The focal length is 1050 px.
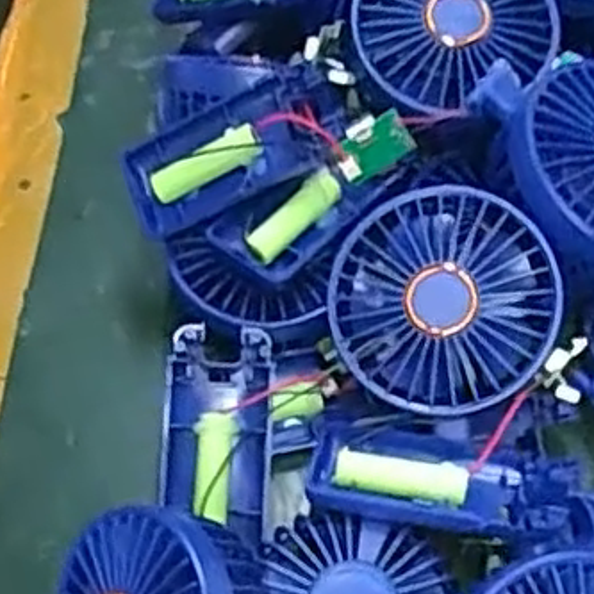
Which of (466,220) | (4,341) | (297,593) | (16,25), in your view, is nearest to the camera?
(297,593)

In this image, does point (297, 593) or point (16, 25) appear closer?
point (297, 593)

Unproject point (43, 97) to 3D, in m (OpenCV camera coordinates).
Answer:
(-0.137, -0.107, 0.566)

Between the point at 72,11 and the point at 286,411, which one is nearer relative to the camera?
the point at 286,411

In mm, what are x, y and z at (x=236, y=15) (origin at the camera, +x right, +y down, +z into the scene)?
(-30, -138, 528)

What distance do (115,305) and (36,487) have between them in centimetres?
9.8

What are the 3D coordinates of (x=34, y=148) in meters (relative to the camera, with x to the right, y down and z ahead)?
(-0.137, -0.077, 0.545)

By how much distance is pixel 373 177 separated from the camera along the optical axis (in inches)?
17.95

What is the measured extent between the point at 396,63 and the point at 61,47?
0.694 feet

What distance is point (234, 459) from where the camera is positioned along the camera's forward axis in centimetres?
43.0

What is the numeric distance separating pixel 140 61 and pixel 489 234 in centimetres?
25.1

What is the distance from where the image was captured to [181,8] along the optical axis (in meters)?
0.53

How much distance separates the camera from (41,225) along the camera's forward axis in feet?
1.75

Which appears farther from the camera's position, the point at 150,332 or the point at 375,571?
the point at 150,332

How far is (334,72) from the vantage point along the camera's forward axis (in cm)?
46.4

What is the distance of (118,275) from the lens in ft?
1.66

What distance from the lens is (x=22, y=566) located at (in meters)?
0.43

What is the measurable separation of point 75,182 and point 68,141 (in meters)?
0.03

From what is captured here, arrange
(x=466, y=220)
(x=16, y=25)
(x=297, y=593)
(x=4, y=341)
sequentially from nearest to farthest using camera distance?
(x=297, y=593) → (x=466, y=220) → (x=4, y=341) → (x=16, y=25)

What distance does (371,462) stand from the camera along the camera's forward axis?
403 mm

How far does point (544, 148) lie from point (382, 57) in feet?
0.28

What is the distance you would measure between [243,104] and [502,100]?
0.350 feet

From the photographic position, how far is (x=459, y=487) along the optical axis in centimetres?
39.5
